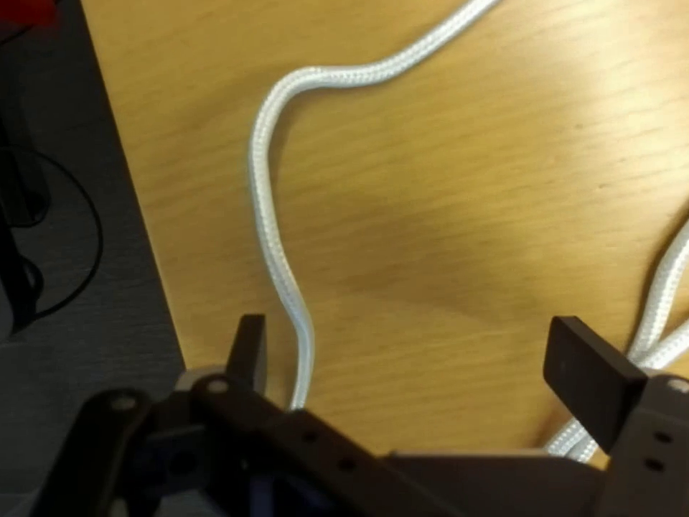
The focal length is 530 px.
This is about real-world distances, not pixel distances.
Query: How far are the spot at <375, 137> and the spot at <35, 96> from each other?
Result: 1.325 m
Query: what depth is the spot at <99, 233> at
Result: 1.310 m
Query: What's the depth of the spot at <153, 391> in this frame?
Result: 1.441 m
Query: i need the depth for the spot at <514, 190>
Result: 0.180 m
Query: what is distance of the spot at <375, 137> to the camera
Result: 0.182 m
